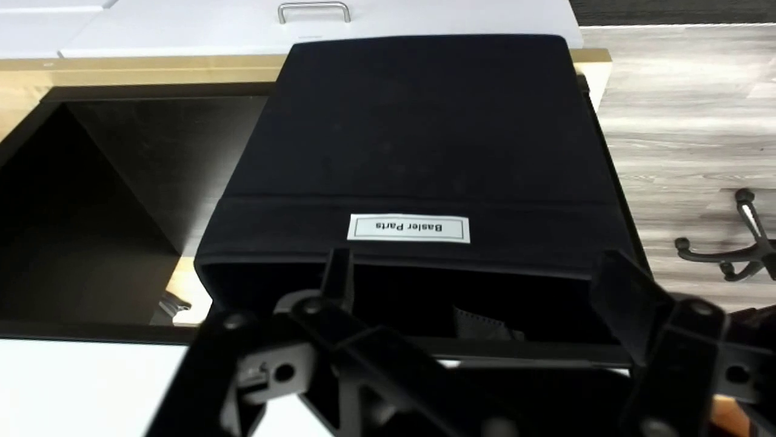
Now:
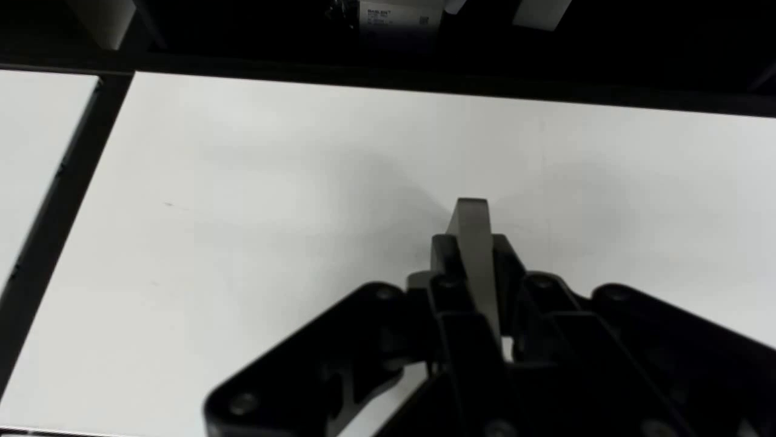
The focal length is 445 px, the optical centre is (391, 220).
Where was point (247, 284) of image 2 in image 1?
out of view
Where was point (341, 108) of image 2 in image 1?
hidden
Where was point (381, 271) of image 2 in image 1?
out of view
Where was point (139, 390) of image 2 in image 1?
out of view
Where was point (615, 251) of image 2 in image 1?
out of view
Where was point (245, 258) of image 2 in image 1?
out of view
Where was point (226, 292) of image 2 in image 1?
out of view
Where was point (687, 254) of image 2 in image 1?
out of view
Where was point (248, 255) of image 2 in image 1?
out of view
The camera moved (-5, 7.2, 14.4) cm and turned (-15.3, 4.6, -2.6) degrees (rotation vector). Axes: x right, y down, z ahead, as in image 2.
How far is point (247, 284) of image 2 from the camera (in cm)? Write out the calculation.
In image 1: out of view, so can't triangulate
Depth by eye ≈ 18.7 cm
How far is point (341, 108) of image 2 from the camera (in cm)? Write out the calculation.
In image 1: hidden, so can't triangulate
Depth by eye ≈ 22.7 cm
